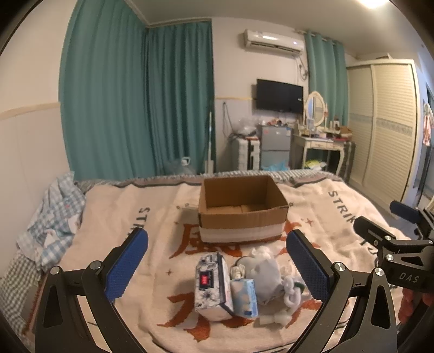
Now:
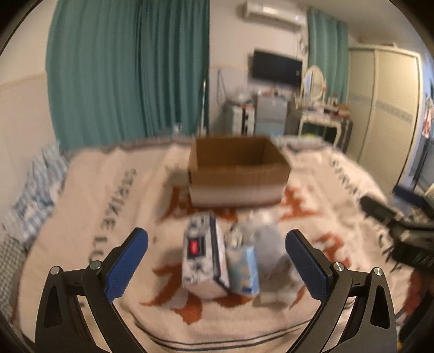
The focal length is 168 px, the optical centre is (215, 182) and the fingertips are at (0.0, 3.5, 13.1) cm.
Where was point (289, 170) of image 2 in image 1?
[287, 209]
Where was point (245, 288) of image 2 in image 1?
[246, 312]
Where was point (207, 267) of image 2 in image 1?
[214, 295]
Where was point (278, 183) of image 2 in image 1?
[277, 222]
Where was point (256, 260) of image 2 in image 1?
[255, 289]
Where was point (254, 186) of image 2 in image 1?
[256, 225]
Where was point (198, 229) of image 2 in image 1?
[207, 264]
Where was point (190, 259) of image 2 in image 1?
[201, 289]
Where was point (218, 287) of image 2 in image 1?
[224, 311]
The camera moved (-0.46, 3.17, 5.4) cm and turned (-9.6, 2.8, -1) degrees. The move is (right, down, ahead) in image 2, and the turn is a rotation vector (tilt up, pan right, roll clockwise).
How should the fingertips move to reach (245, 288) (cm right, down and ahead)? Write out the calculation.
In image 1: (246, 312)
Lens distortion: too large to triangulate
Estimated depth ≈ 20.0 cm
Right of the camera ≈ 4.3 cm
Down from the camera ≈ 15.0 cm
Offset = (right, down, depth) - fingertips = (4.3, 15.0, 20.0) - (0.0, 3.5, 13.1) = (4.3, 11.5, 6.9) cm
Between the fingers? no
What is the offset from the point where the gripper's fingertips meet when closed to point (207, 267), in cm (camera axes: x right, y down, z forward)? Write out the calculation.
In image 1: (214, 295)
Lens distortion: too large to triangulate
Estimated depth ≈ 18.9 cm
Right of the camera ≈ -1.0 cm
Down from the camera ≈ 10.4 cm
Offset = (right, down, depth) - fingertips = (-1.0, 10.4, 18.9) - (0.0, 3.5, 13.1) = (-1.0, 6.9, 5.8) cm
Between the fingers? no
